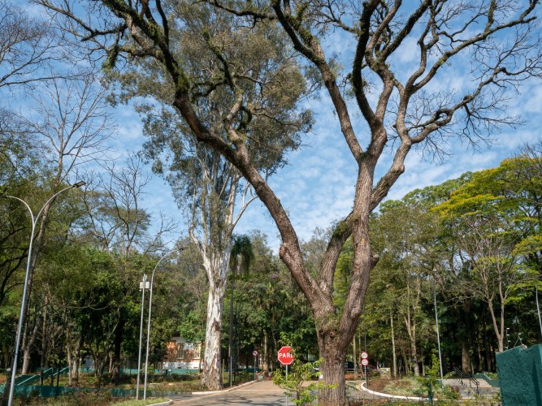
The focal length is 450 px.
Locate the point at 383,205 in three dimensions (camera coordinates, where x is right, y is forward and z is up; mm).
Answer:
(10438, 42123, -262)

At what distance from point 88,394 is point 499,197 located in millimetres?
26981

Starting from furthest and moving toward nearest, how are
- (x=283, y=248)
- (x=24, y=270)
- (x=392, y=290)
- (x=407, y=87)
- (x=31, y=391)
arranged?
(x=392, y=290), (x=24, y=270), (x=31, y=391), (x=407, y=87), (x=283, y=248)

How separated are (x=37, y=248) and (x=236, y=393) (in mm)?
15424

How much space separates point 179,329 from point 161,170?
2081 centimetres

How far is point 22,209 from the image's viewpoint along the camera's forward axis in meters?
18.9

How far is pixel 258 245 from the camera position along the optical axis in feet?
191

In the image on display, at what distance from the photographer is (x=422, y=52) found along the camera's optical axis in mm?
10012

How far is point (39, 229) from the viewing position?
1916 cm

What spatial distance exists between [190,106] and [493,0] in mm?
6701

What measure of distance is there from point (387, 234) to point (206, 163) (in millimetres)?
13896

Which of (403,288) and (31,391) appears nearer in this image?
(31,391)

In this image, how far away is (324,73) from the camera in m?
8.89

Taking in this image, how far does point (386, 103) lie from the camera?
9362 mm

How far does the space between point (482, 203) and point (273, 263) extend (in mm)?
24737

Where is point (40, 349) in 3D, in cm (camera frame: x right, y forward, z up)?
(-2171, 4229, -1380)

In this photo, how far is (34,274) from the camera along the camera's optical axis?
911 inches

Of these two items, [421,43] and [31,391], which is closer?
[421,43]

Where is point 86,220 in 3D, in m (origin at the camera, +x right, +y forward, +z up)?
(-11.67, 28.49, -1.10)

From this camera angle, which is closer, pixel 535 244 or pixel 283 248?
pixel 283 248

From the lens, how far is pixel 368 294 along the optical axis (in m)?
39.3

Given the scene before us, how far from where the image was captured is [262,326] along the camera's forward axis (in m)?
46.0

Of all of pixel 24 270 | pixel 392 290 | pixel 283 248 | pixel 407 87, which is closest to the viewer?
pixel 283 248
